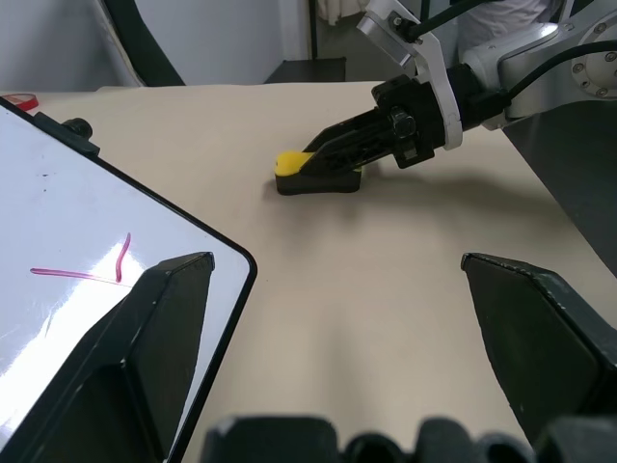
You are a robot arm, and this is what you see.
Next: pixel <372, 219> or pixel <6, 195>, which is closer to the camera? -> pixel <6, 195>
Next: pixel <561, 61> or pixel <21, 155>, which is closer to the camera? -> pixel <21, 155>
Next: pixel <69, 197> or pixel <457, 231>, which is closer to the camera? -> pixel <69, 197>
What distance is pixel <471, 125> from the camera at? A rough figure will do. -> approx. 11in
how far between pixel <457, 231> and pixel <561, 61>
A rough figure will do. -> approx. 5in
